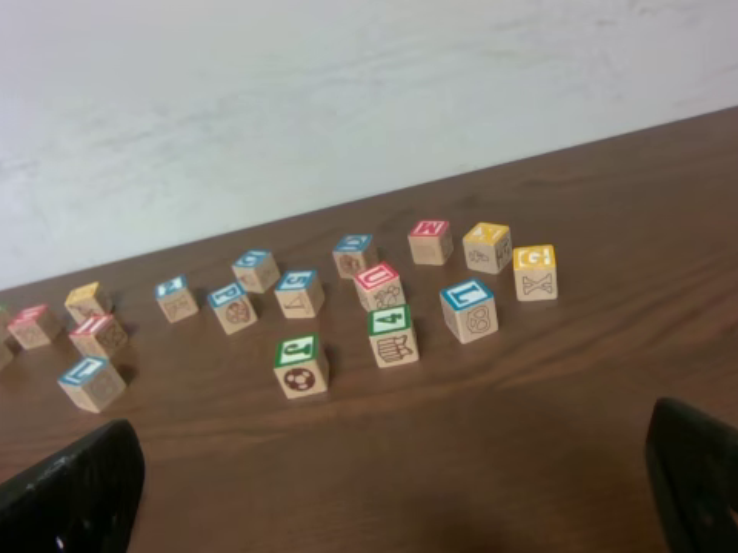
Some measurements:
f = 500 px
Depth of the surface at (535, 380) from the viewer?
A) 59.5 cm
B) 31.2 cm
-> B
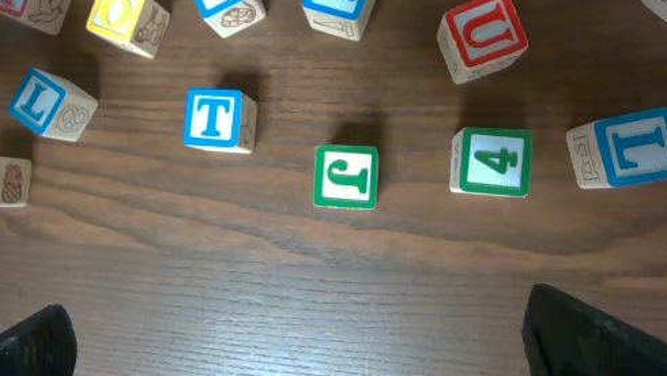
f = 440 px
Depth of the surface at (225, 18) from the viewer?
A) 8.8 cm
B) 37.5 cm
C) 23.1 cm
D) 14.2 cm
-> C
